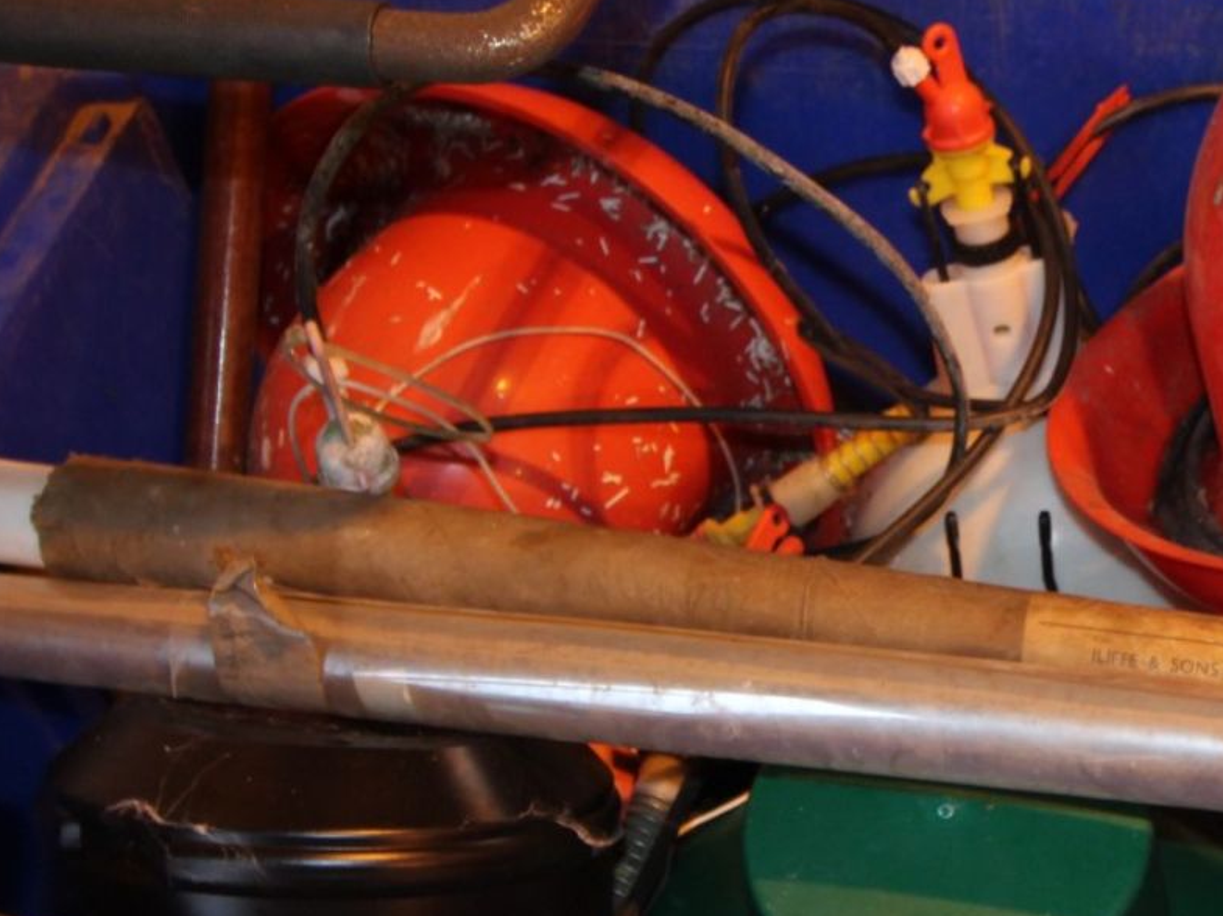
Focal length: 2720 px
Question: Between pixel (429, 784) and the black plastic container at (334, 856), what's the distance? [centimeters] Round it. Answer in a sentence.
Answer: The black plastic container at (334, 856) lies at a distance from pixel (429, 784) of about 5 centimeters.

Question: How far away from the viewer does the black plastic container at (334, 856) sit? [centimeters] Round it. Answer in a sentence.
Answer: The range from the camera to the black plastic container at (334, 856) is 107 centimeters.

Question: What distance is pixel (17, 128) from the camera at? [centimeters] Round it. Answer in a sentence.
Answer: Pixel (17, 128) sits 132 centimeters from the camera.

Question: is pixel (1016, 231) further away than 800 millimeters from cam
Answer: Yes.

